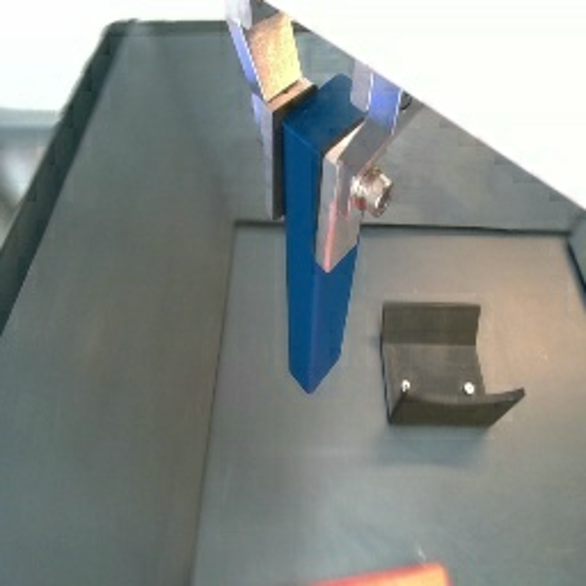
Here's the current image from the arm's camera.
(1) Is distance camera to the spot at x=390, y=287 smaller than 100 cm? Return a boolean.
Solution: True
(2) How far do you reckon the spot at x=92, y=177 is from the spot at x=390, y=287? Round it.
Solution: ~38 cm
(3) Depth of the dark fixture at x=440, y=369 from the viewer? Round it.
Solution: Its depth is about 44 cm.
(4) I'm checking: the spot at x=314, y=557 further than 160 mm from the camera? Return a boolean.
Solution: True
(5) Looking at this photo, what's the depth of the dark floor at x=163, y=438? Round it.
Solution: 36 cm or so.
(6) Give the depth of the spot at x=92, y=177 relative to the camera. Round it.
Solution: The camera is 37 cm from the spot at x=92, y=177.
